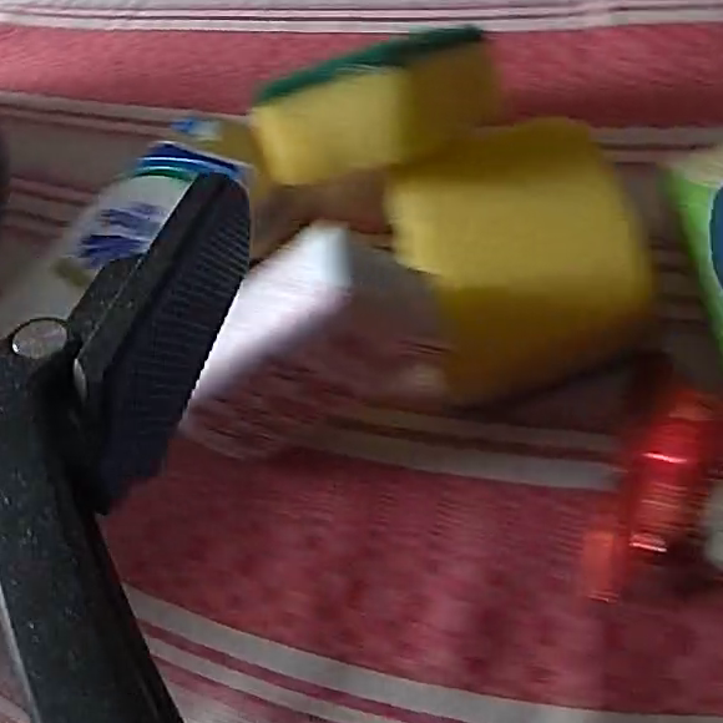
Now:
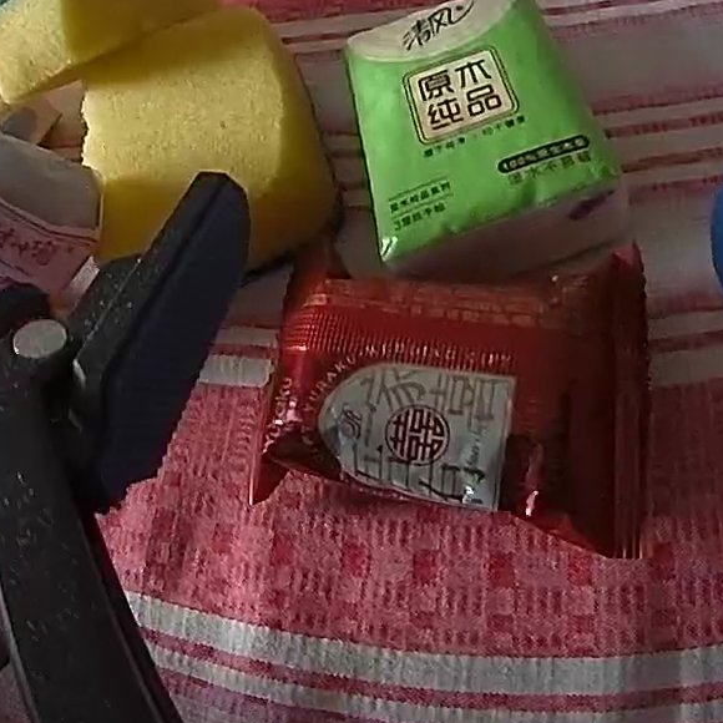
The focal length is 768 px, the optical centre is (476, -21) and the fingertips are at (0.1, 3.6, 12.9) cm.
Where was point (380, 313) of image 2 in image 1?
out of view
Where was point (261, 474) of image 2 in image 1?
[616, 571]
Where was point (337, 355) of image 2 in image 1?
[714, 463]
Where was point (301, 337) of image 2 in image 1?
[669, 447]
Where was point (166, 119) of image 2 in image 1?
[508, 229]
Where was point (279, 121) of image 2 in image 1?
[625, 241]
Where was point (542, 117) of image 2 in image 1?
out of view
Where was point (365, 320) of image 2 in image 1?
out of view
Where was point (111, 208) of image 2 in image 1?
[455, 318]
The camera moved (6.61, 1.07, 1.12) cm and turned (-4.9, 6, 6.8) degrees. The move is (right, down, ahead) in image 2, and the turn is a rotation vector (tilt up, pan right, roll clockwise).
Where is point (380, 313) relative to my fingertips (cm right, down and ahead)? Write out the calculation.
Match in image 1: out of view, so can't triangulate
Estimated depth: about 11.8 cm
Right of the camera: about -1.6 cm
Down from the camera: about 5.5 cm
Offset = (right, down, depth) - fingertips = (-1.6, 5.5, 11.8) - (0.1, 3.6, 12.9) = (-1.7, 1.9, -1.1) cm
Would the fingertips close on that exact spot? maybe
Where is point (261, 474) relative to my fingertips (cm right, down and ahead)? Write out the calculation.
Match in image 1: (616, 571)
Lens distortion: too large to triangulate
Estimated depth: about 11.0 cm
Right of the camera: about -3.8 cm
Down from the camera: about 8.6 cm
Offset = (right, down, depth) - fingertips = (-3.8, 8.6, 11.0) - (0.1, 3.6, 12.9) = (-3.9, 5.0, -1.9) cm
Would the fingertips close on that exact spot? no
